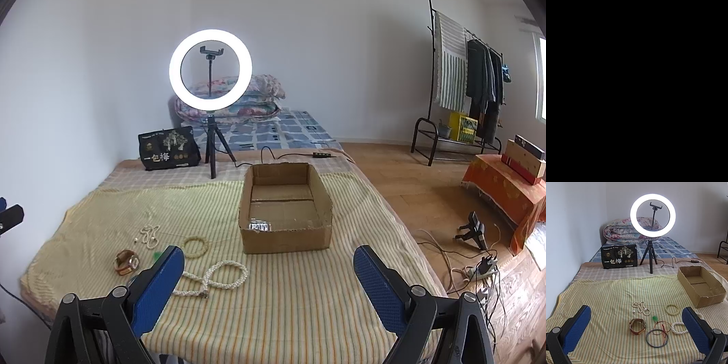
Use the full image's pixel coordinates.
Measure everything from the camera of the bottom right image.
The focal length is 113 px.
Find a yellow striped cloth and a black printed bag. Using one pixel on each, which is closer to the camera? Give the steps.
Yellow striped cloth: at (607, 298), depth ≈ 47.6 cm
Black printed bag: at (619, 258), depth ≈ 71.8 cm
Comparison: 47.6 < 71.8
Closer to the camera: yellow striped cloth
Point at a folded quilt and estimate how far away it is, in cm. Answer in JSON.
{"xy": [627, 231], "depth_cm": 131.3}
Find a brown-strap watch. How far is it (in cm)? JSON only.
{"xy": [637, 325], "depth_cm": 36.0}
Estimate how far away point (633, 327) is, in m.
0.353
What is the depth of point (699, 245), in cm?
191.9
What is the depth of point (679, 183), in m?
1.335
